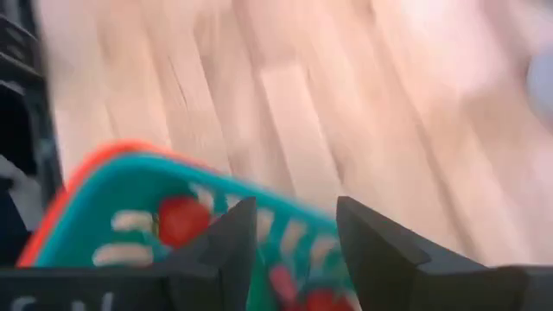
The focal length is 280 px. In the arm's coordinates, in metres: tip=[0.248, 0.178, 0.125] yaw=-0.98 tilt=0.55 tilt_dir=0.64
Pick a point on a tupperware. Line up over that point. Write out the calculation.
Tupperware: at (130, 215)
Where the gripper would land: (290, 207)
Error right in the picture ≈ -0.123 m
Error up in the picture ≈ -0.008 m
Picture right, in the arm's axes = (cos(yaw), sin(yaw)) = (cos(-0.98), sin(-0.98)) = (0.557, -0.830)
Picture up, in the arm's axes = (-sin(yaw), cos(yaw)) = (0.830, 0.557)
Move = error right × picture right + error up × picture up = -0.123 × (0.557, -0.830) + (-0.008) × (0.830, 0.557) = (-0.075, 0.098) m
New position = tip + move = (0.248, 0.178) + (-0.075, 0.098) = (0.173, 0.276) m
Length of the move = √((-0.075)² + 0.098²) = 0.123 m
Lined up to begin with (within 0.02 m)? 0.123 ≥ 0.02, so no
